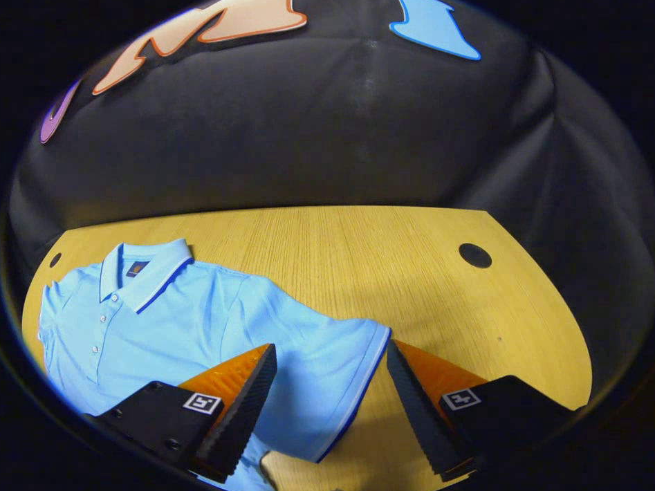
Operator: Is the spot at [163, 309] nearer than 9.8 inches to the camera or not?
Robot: Yes.
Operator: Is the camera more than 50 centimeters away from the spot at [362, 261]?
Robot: No.
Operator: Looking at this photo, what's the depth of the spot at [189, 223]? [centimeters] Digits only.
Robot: 30.7
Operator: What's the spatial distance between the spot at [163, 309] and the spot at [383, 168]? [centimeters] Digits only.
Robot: 35.8
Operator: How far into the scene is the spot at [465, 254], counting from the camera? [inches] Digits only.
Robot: 10.4
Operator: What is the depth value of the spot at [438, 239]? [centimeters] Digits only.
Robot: 29.0
